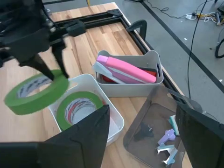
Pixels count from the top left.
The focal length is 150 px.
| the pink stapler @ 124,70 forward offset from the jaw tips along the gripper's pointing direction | 31.1 centimeters |
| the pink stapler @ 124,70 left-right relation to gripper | left |
